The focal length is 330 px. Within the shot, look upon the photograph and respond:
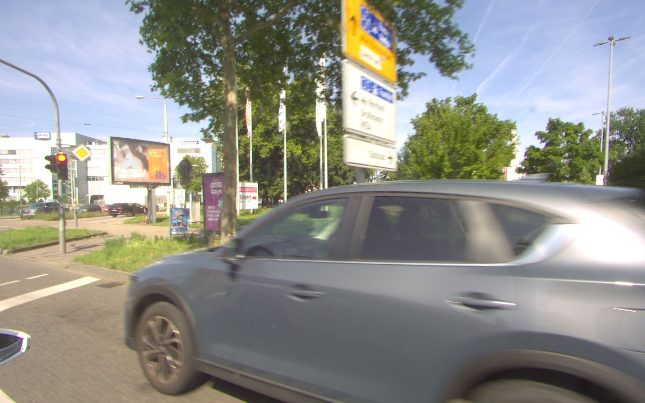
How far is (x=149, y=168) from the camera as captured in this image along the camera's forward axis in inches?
861

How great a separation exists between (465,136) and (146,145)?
19.6m

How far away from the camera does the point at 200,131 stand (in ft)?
27.4

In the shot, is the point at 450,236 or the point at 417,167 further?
the point at 417,167

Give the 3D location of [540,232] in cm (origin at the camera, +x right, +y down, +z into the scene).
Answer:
(120, 13, 181)

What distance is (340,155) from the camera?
1540 inches

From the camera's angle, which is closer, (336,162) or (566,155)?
(566,155)

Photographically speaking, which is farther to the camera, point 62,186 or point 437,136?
point 437,136

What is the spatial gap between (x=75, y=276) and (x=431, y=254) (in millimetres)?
7978

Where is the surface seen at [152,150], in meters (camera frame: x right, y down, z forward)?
(-11.43, -3.64, 22.09)

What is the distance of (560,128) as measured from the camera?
1122 inches

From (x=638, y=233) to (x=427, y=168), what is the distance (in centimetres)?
1103

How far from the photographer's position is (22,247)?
11317mm

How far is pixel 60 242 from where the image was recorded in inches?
508

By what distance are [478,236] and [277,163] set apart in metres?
47.8

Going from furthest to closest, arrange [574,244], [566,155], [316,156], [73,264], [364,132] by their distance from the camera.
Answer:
[316,156], [566,155], [73,264], [364,132], [574,244]

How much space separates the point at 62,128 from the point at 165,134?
21504mm

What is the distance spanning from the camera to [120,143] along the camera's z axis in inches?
807

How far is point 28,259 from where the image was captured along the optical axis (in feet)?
32.0

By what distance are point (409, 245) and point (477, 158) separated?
1014 centimetres

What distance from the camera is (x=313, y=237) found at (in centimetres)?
381

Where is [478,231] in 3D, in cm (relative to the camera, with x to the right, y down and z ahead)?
(78, 11, 166)

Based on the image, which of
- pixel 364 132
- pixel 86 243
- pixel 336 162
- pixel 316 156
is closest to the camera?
pixel 364 132
